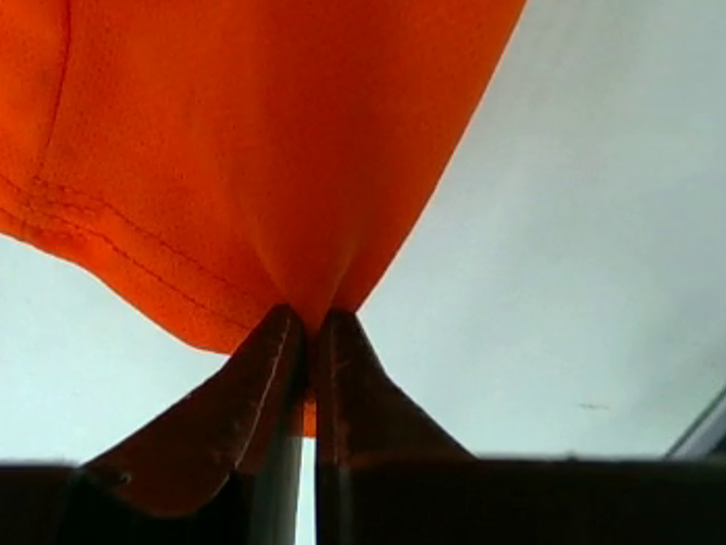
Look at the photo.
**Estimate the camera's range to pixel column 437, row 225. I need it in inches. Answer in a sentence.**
The distance between the lens and pixel column 437, row 225 is 8.0 inches.

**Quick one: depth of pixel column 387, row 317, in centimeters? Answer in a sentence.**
From the lens, pixel column 387, row 317 is about 22.5 centimeters away.

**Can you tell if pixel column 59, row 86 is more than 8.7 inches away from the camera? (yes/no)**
no

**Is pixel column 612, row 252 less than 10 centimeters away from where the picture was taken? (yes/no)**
no

